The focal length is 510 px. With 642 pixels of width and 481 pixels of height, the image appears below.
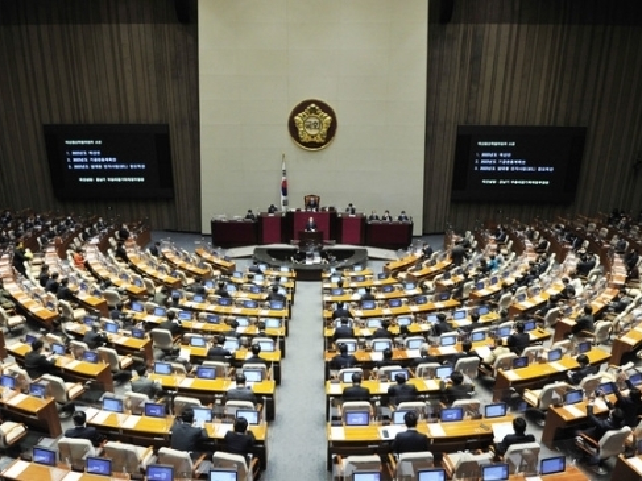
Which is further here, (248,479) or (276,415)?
(276,415)

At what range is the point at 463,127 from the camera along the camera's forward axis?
24.7 meters

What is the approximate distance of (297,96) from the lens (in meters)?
24.2

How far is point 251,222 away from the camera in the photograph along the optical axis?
23652mm

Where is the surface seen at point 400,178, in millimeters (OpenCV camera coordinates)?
(3867, -3045, 25241)

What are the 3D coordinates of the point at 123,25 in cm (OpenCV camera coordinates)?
(-940, -1021, 2386)

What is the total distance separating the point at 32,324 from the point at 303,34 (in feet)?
55.7

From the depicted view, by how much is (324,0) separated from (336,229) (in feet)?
34.4

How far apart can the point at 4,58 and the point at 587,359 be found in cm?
2739

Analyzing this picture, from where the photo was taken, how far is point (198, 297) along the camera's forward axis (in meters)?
14.4

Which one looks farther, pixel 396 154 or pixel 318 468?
pixel 396 154

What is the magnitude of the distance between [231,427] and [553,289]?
10.7 meters

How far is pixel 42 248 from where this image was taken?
20.2 meters

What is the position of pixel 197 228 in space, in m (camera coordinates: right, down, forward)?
(-6.52, -0.62, 26.54)

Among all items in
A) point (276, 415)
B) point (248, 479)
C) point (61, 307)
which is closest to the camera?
point (248, 479)

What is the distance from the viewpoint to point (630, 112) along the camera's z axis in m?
24.9

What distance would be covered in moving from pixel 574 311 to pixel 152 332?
33.8 feet

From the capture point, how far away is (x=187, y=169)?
2562cm

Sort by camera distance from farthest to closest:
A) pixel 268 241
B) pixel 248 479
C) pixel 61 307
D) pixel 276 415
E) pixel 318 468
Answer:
pixel 268 241 → pixel 61 307 → pixel 276 415 → pixel 318 468 → pixel 248 479

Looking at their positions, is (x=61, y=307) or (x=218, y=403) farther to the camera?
(x=61, y=307)

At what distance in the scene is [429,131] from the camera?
25157 mm

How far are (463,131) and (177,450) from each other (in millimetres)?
21176

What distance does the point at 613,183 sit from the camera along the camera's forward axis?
25925 mm
